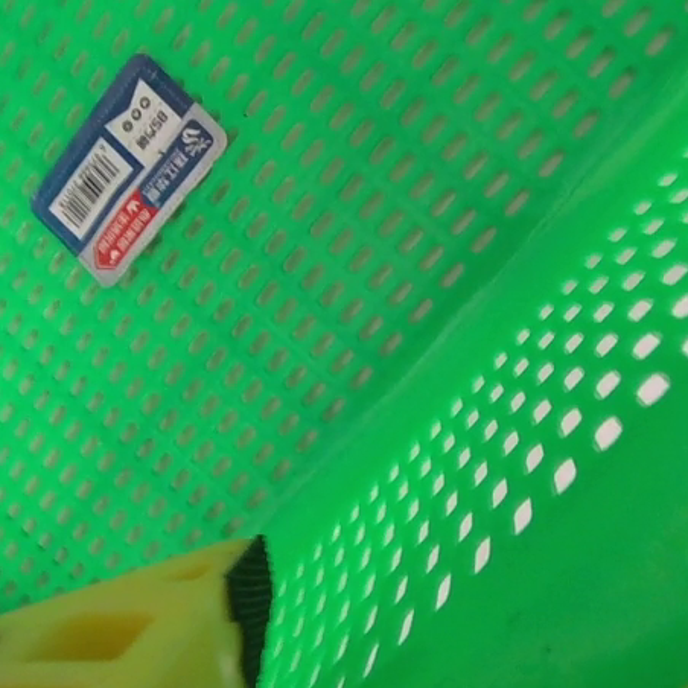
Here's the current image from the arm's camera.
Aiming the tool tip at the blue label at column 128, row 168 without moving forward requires 8 cm left and 4 cm up.
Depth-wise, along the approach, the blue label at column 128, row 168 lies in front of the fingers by 10 cm.
